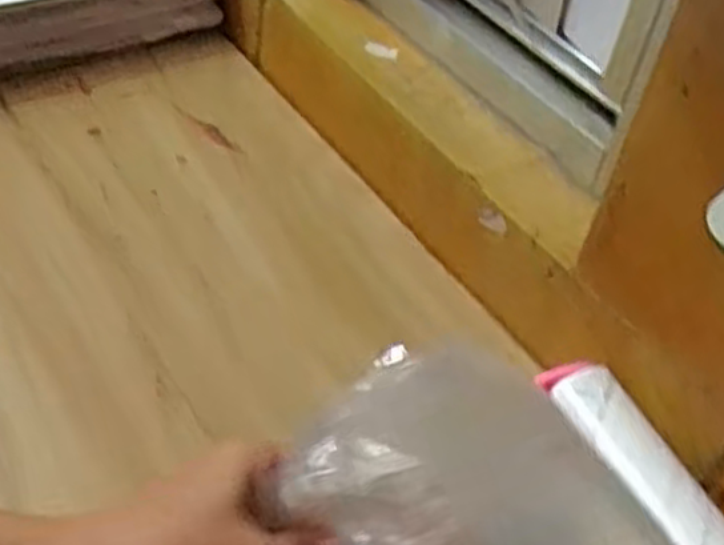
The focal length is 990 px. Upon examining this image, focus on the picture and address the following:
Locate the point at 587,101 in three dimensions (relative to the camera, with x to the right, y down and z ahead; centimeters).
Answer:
(12.1, -9.2, 53.9)

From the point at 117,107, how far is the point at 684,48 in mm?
370

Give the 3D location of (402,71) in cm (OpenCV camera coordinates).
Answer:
(2.4, -12.1, 59.3)

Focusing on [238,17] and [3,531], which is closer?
[3,531]

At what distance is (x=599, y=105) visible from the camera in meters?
0.533

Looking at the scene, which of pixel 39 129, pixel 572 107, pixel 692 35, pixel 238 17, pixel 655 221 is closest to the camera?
pixel 692 35

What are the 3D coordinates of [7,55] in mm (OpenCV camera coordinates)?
(-232, -142, 630)

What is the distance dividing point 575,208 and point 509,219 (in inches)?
1.46

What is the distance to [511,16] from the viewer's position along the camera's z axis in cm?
54.0

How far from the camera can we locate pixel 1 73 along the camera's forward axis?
2.080 feet

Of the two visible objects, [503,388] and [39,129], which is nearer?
[503,388]

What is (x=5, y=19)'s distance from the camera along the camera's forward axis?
0.611 metres

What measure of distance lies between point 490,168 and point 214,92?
0.684 ft

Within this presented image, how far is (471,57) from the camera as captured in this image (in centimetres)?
57.9

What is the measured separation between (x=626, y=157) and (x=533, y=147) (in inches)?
4.48

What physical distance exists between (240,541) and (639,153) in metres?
0.226

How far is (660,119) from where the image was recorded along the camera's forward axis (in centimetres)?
40.9

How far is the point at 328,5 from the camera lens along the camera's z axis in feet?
2.080

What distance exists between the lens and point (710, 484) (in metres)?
0.468

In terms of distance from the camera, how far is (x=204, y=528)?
0.341 m

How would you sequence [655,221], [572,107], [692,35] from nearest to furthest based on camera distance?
[692,35]
[655,221]
[572,107]

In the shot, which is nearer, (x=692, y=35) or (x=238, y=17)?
(x=692, y=35)

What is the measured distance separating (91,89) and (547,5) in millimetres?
301
